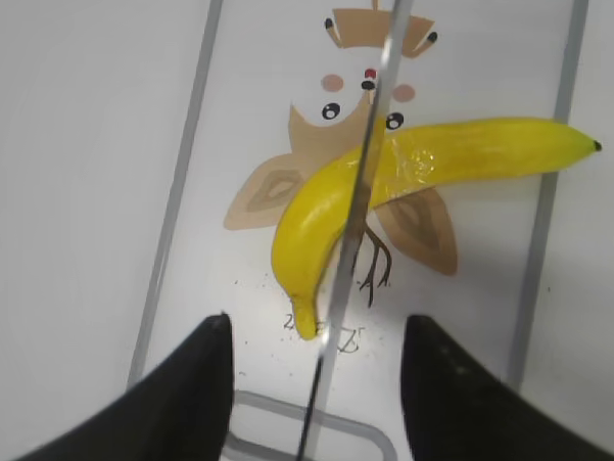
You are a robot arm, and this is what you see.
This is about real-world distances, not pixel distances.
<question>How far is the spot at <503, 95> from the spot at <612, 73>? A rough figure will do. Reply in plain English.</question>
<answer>6 cm</answer>
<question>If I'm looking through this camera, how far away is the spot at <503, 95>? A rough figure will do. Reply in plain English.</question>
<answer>29 cm, roughly.</answer>
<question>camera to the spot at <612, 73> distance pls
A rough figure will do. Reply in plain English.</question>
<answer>Around 28 cm.</answer>
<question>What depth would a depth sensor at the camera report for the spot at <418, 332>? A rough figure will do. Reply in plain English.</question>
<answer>The camera is 11 cm from the spot at <418, 332>.</answer>
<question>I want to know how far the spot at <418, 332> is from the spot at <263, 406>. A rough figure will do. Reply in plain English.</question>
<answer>It's about 21 cm.</answer>
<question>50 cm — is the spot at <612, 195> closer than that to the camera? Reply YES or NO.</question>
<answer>YES.</answer>
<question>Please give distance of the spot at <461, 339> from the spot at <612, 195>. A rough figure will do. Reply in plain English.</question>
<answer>Around 12 cm, point to point.</answer>
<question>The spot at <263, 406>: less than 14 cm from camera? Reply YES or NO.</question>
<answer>NO.</answer>
